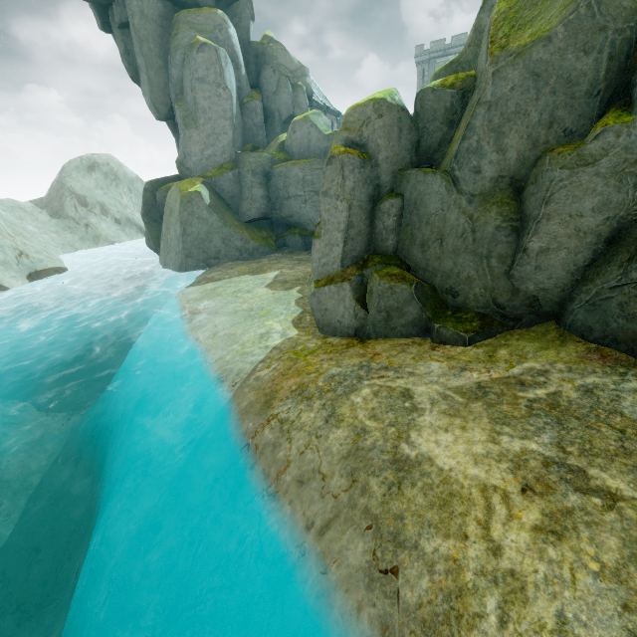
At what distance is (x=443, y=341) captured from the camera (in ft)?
23.0

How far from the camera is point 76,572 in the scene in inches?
385

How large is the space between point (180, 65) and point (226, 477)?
91.4ft

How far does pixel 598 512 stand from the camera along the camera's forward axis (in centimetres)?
330

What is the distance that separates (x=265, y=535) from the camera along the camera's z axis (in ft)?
15.7

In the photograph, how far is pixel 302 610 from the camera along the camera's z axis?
155 inches

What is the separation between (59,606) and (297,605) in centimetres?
1046

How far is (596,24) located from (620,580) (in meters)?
7.44

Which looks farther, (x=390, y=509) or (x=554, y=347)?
(x=554, y=347)

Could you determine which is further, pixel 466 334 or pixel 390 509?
pixel 466 334

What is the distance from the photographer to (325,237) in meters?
8.73

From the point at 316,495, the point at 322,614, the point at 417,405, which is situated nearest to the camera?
the point at 322,614

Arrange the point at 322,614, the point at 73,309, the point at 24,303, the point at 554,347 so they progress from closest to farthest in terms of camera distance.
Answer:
the point at 322,614 < the point at 554,347 < the point at 24,303 < the point at 73,309

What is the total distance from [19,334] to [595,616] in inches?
1041

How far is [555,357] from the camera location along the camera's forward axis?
18.5ft

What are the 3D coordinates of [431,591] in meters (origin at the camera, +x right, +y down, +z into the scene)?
(1.17, 2.83, 3.30)

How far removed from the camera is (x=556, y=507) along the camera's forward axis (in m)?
3.42

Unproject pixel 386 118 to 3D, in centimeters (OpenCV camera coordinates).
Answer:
(161, -471, 752)

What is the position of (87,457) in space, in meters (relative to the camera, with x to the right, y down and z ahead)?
(-9.08, 5.45, 12.49)

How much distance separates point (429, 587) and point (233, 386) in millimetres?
5778

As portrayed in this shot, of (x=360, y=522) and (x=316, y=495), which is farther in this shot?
(x=316, y=495)

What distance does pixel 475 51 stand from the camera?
8570 millimetres

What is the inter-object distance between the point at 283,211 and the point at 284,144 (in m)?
5.02
